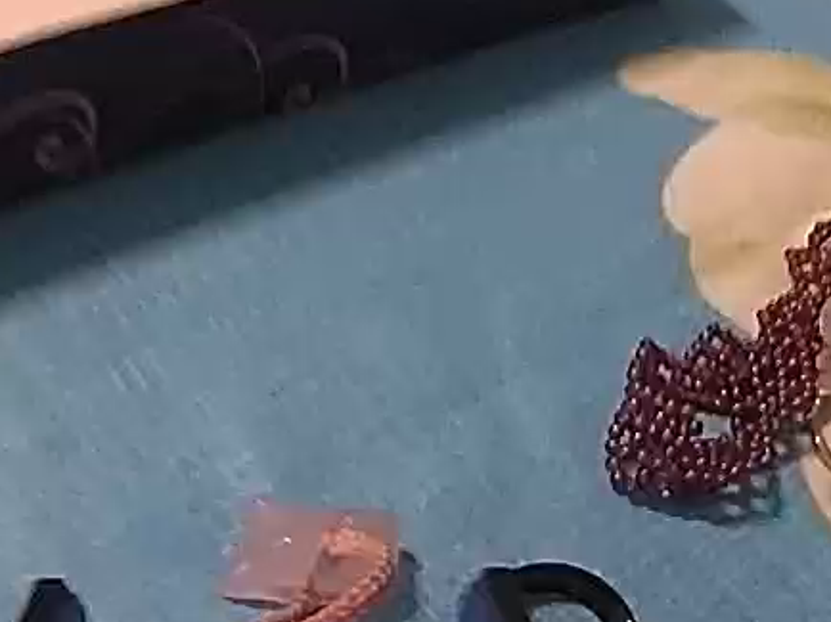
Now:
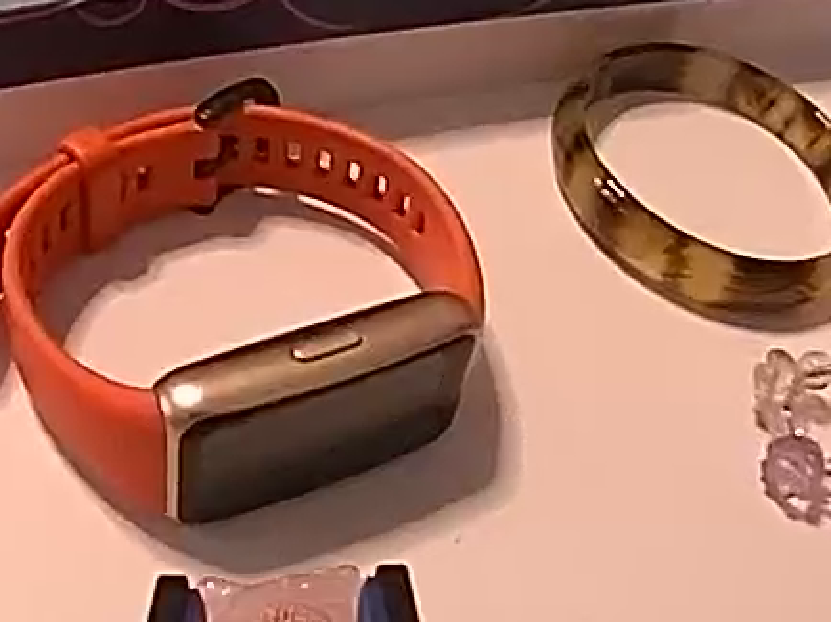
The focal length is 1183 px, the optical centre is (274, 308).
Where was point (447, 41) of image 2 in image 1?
out of view
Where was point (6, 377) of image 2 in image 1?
out of view
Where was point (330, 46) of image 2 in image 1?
out of view
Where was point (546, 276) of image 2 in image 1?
out of view
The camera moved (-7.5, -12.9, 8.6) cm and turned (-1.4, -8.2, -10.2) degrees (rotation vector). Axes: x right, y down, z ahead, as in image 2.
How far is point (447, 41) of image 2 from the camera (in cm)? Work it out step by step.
Same point in image 1: out of view, so can't triangulate
Depth ≈ 19.9 cm
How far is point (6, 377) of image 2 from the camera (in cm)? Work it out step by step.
Same point in image 1: out of view, so can't triangulate
Depth ≈ 16.3 cm
